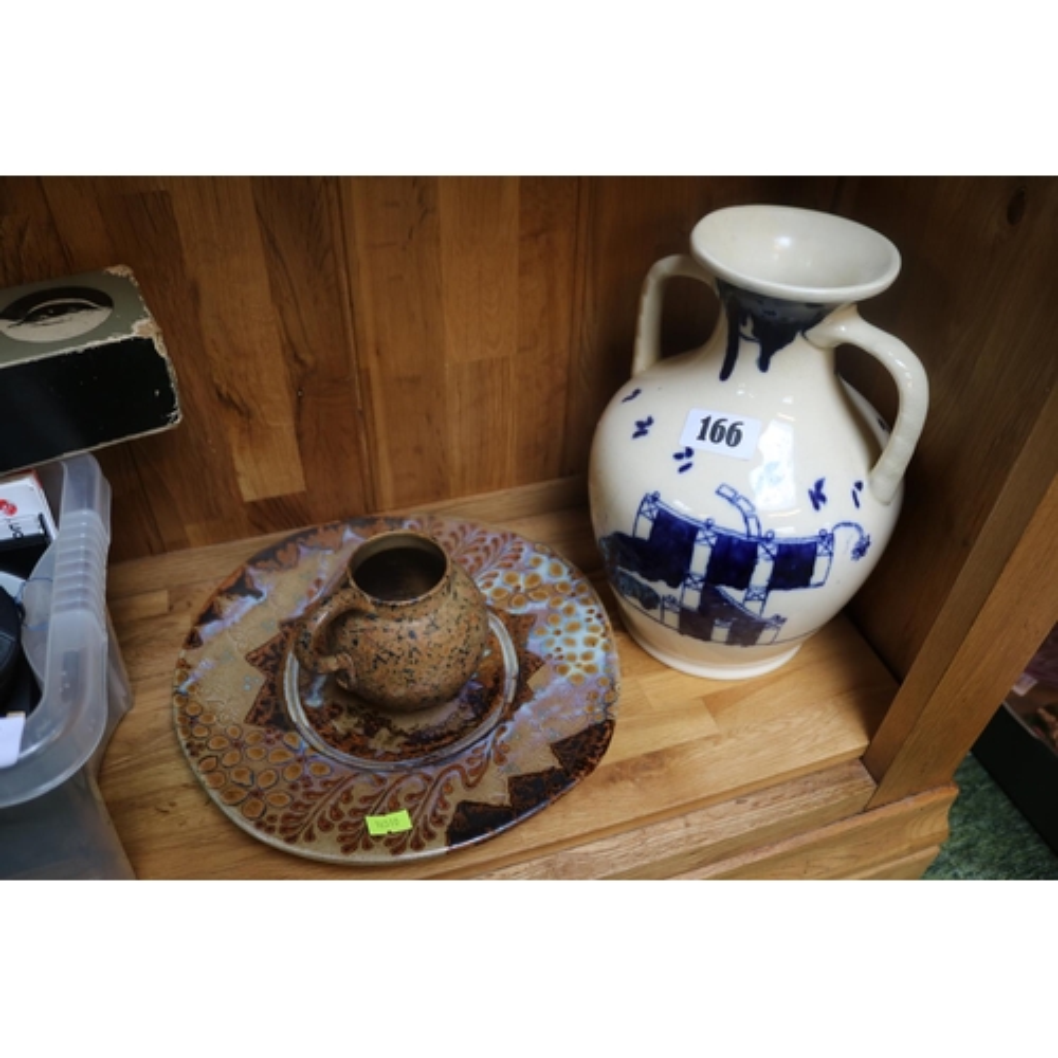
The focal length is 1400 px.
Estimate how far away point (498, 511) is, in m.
1.010
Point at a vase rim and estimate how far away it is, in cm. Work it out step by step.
Location: (794, 252)
Endpoints: (690, 238), (898, 269)
Size in the image = √((898 - 690)² + (269 - 238)²) = 210 px
Actual size ≈ 12.0 cm
Distance from the camera = focal length × actual size / size in the image = 1400 × 12.0 / 210 = 80.0 cm
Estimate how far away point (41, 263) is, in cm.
79.3
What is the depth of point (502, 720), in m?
0.847
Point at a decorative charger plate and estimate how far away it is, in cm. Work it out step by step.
Location: (369, 750)
Endpoints: (178, 728), (614, 678)
Size in the image = √((614 - 178)² + (728 - 678)²) = 439 px
Actual size ≈ 26.5 cm
Distance from the camera = focal length × actual size / size in the image = 1400 × 26.5 / 439 = 84.5 cm
